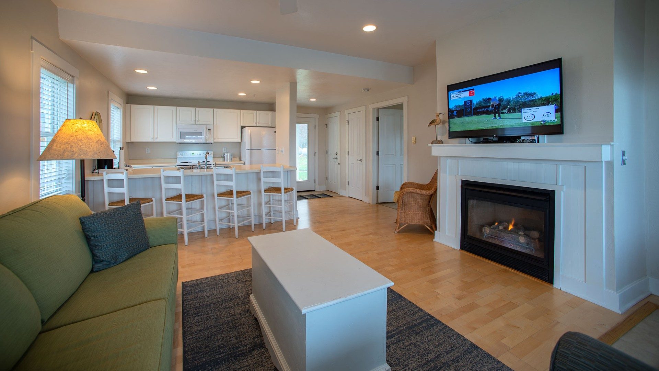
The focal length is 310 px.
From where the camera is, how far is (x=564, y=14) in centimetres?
250

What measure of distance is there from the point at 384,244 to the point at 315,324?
2491 millimetres

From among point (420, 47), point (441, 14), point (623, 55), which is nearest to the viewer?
point (623, 55)

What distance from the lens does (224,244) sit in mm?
3768

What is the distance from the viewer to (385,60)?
187 inches

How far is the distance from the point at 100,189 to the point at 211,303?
8.20 ft

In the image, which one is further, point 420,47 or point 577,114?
point 420,47

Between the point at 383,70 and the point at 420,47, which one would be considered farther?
the point at 383,70

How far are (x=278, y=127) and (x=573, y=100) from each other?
4420 millimetres

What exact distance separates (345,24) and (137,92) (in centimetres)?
472

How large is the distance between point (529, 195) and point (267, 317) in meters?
2.40

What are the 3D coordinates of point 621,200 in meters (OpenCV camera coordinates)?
(2.20, 0.11, 2.31)

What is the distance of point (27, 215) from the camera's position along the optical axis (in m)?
1.56

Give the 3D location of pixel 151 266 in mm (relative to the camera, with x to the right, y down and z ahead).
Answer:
(-1097, 500, 1899)

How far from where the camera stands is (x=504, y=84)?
284cm

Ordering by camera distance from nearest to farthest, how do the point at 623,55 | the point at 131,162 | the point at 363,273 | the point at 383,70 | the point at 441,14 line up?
1. the point at 363,273
2. the point at 623,55
3. the point at 441,14
4. the point at 383,70
5. the point at 131,162

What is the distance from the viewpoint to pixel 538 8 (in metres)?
2.67

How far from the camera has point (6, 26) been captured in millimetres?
2117

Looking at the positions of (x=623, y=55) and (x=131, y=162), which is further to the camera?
(x=131, y=162)

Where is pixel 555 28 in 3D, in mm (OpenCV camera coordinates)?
(1876, -1303, 2557)

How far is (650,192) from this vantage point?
249 centimetres

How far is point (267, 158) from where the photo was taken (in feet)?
22.8

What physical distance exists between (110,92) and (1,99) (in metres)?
3.17
